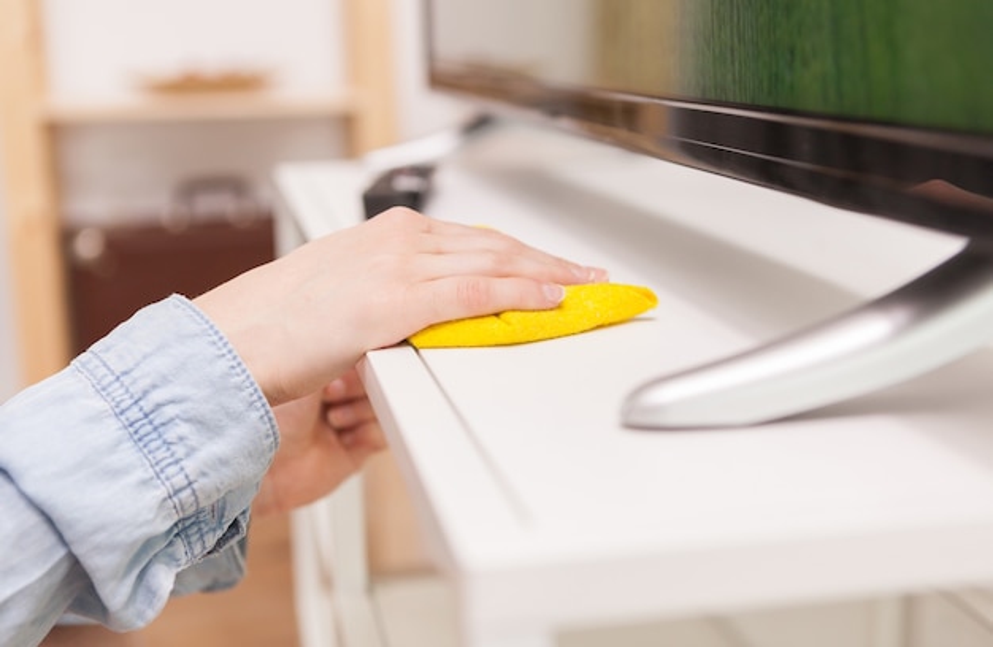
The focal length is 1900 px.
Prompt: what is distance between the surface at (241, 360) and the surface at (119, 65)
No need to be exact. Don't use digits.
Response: six feet

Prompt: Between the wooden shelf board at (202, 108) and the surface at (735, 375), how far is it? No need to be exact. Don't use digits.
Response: six feet

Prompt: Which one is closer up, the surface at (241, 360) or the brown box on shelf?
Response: the surface at (241, 360)

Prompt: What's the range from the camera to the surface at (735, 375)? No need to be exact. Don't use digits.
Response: three feet

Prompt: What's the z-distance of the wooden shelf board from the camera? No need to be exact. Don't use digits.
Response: nine feet

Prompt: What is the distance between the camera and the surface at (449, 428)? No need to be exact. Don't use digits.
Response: three feet

